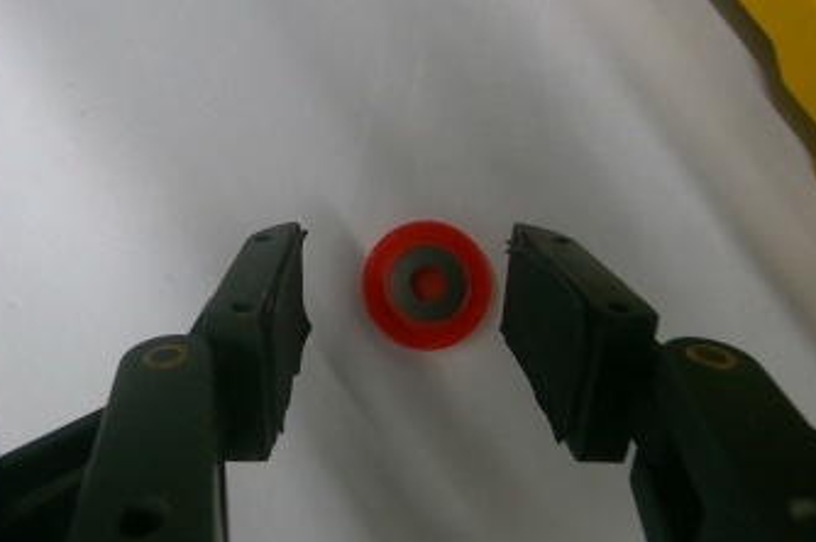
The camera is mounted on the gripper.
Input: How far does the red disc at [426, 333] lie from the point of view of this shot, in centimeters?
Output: About 12.0 cm
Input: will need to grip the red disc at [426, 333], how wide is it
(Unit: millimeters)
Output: About 29 mm
